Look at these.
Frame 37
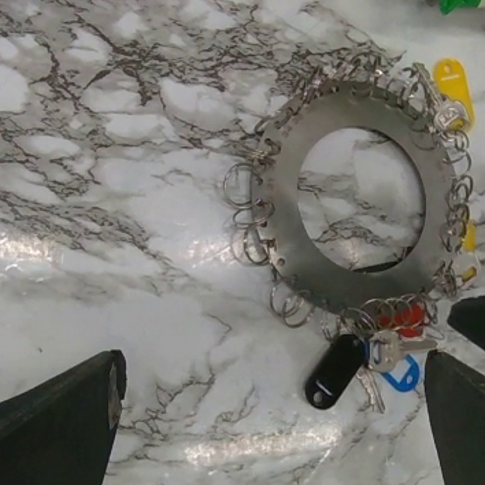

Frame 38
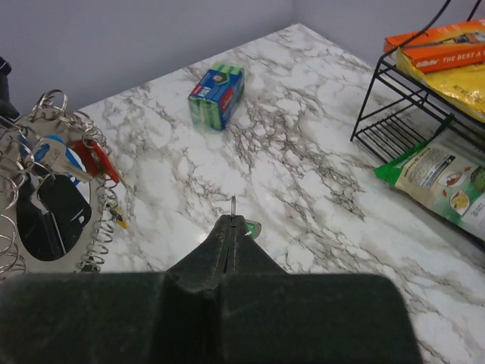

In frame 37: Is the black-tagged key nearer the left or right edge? Right.
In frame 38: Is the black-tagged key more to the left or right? Left.
